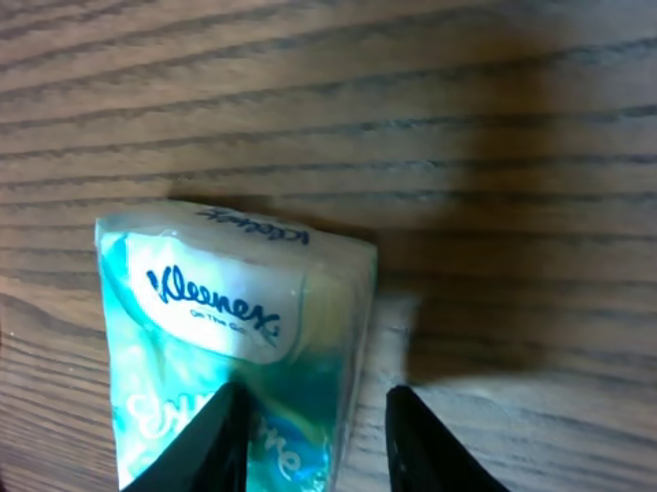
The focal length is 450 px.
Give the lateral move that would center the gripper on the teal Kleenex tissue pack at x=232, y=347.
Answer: left by 1.8 cm
